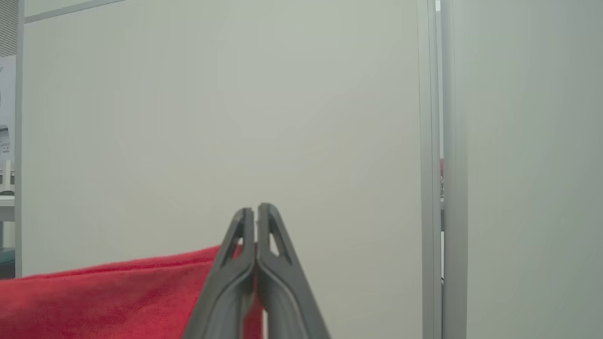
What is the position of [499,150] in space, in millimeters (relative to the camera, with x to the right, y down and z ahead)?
(322, -30, 590)

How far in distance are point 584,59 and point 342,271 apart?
0.52 metres

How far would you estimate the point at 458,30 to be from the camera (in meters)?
0.61

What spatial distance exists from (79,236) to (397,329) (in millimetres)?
716

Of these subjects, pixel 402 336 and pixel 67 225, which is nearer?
pixel 402 336

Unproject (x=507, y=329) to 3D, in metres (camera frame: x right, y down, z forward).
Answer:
(0.339, 0.266, 0.574)

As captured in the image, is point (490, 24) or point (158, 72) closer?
point (490, 24)

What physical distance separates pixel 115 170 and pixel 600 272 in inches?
36.04

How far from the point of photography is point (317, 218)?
0.63 meters

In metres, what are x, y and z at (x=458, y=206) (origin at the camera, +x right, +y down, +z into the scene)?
(0.263, 0.064, 0.598)

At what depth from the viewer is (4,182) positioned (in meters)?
0.88

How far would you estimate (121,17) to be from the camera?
0.71 metres

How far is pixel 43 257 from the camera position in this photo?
2.362 feet

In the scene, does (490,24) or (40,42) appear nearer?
(490,24)

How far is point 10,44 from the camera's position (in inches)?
77.11

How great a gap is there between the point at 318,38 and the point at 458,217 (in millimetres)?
410

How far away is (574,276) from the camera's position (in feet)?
1.84

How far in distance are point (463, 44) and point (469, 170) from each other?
0.21 metres

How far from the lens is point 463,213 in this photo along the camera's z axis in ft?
1.96

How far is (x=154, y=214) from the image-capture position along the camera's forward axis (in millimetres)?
679

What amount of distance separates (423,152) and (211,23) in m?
0.49
